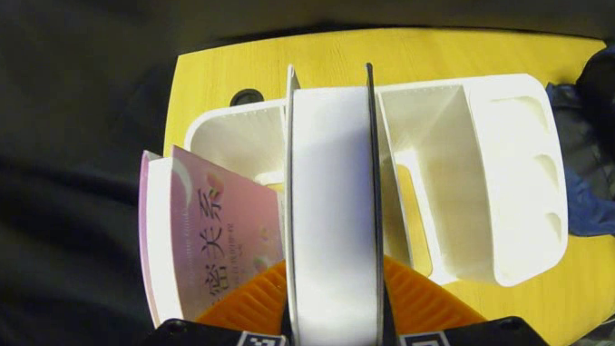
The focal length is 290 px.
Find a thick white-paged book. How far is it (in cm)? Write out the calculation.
Position in the image: (332, 236)
Edges: (284, 243), (382, 240)
Size in pixels = √((382 - 284)² + (243 - 240)²) = 98 px
Physical size ≈ 3.7 cm
Depth = focal length · physical size / size in pixels = 290 · 3.7 / 98 = 10.9 cm
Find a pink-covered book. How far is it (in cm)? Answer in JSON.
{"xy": [208, 236], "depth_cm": 16.4}
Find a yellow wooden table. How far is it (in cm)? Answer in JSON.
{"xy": [340, 53], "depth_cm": 47.1}
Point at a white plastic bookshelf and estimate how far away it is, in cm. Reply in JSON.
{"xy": [485, 173], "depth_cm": 23.2}
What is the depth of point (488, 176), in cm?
23.1
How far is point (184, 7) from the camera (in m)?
0.336
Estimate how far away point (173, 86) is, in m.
0.426
